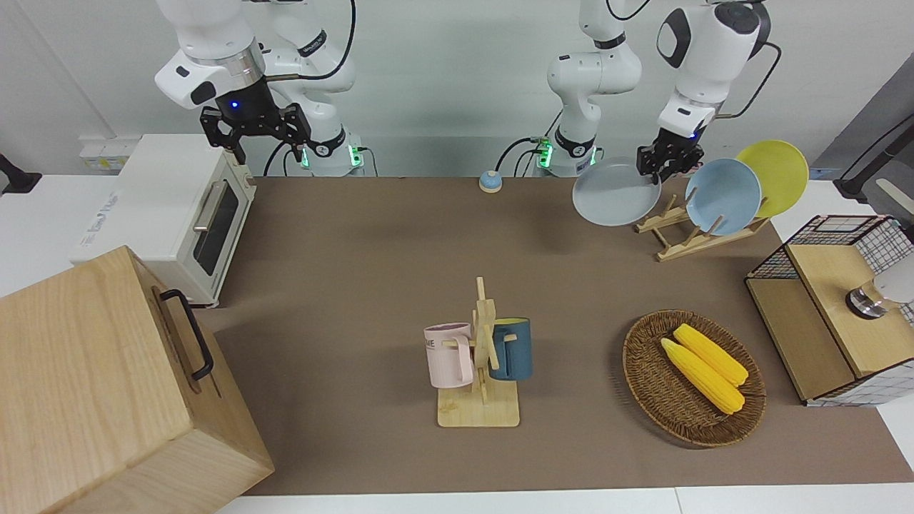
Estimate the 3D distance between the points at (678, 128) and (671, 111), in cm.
3.8
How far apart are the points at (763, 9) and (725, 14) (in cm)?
14.5
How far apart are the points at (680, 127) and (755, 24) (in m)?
0.173
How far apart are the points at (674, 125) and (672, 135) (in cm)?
7.1
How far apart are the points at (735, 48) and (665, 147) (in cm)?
21.6
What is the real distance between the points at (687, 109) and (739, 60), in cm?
10.1
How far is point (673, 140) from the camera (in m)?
0.833
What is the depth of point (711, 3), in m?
0.835
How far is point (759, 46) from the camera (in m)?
0.764
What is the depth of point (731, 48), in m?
0.679
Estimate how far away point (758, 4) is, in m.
0.757
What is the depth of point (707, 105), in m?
0.755
